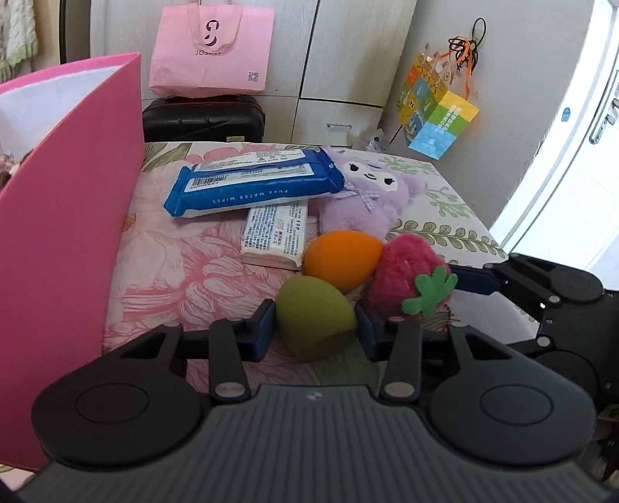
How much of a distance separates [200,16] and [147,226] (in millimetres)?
698

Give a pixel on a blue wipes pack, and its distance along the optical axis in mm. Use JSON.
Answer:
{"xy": [252, 186], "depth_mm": 186}

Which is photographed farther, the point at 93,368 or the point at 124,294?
the point at 124,294

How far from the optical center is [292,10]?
26.01 inches

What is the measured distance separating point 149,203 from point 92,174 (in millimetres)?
89

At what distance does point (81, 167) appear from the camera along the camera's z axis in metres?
0.11

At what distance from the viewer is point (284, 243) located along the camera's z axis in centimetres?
18.3

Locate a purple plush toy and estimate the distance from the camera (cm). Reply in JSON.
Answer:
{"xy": [371, 190], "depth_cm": 22.4}

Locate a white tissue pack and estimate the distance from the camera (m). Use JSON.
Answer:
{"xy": [276, 236], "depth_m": 0.184}

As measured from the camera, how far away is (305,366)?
15.0cm

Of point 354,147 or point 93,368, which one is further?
point 354,147

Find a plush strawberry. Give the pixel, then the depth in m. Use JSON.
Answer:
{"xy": [410, 277], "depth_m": 0.161}

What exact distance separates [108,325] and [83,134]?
0.354 ft

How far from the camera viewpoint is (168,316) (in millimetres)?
150

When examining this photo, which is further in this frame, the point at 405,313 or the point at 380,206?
the point at 380,206

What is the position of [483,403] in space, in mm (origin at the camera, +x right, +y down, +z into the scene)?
(39, 38, 50)

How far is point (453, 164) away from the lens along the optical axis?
2.292 ft

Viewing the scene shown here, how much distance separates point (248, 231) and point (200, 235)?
0.04 meters

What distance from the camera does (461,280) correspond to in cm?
18.6

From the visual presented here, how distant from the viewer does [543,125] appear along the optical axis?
41.9 centimetres

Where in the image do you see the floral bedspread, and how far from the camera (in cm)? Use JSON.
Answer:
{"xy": [186, 271], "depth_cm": 17.5}

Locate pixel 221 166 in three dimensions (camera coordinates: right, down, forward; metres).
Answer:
(-0.072, -0.059, 0.214)

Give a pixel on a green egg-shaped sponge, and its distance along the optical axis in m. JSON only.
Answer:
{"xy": [314, 315], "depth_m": 0.129}
